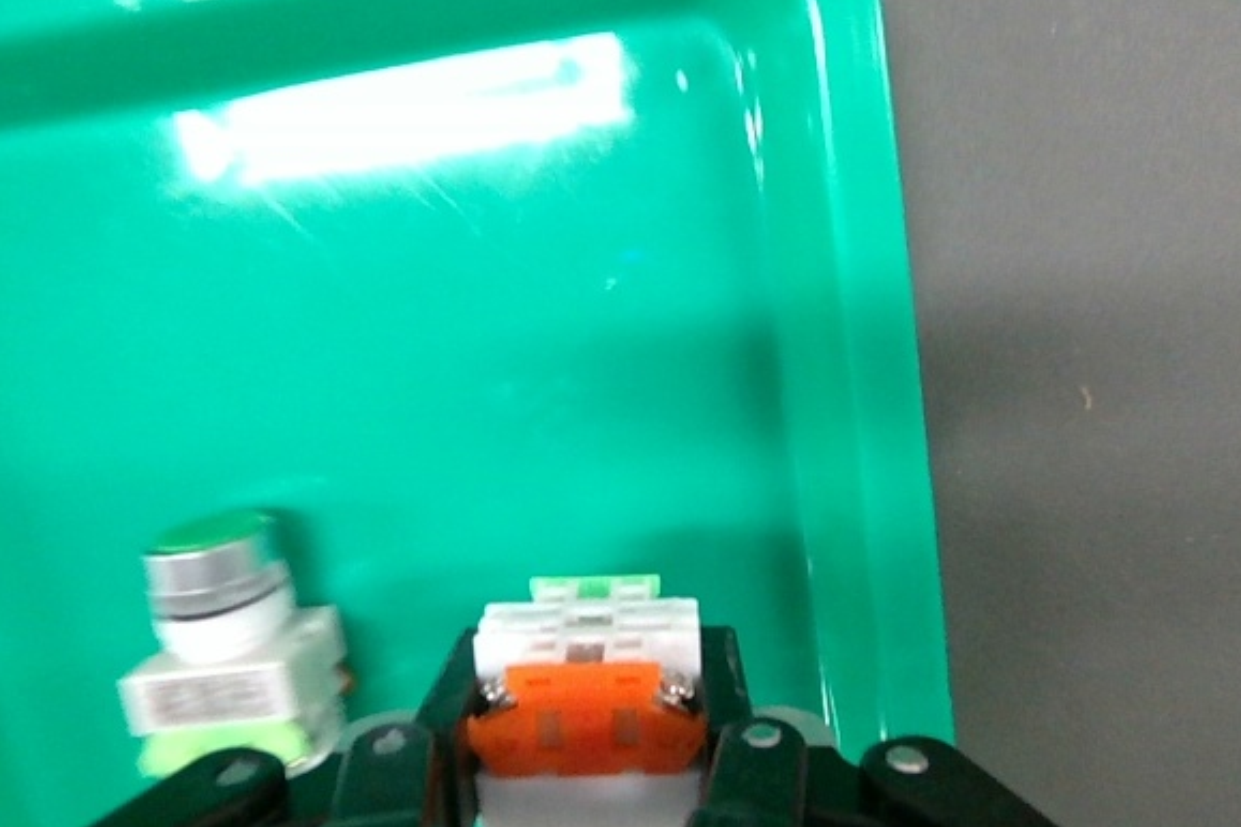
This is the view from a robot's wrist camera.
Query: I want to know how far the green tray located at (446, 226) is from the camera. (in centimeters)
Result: 19.0 cm
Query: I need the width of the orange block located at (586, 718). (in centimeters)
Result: 1.7 cm
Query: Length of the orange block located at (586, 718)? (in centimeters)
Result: 3.6 cm
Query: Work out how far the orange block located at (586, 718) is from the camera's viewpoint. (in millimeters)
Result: 124 mm
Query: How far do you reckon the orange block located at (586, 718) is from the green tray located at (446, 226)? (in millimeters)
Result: 115 mm
